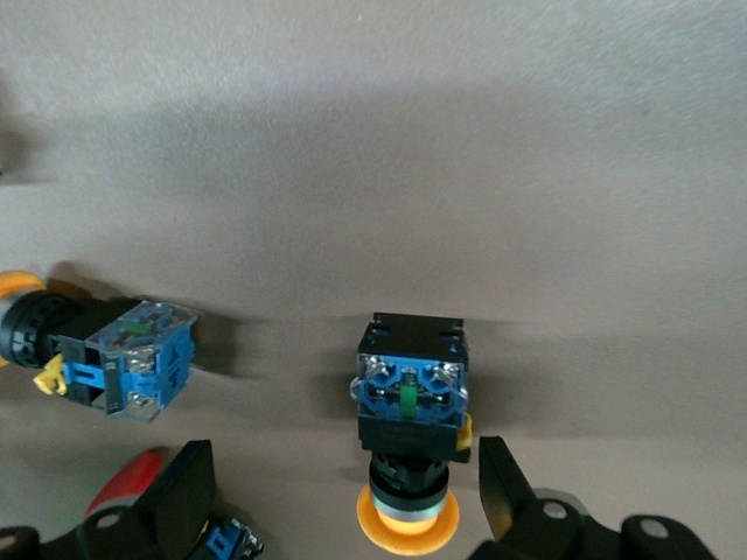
How far off are the gripper fingertips from the yellow-capped button? Round it.
3 cm

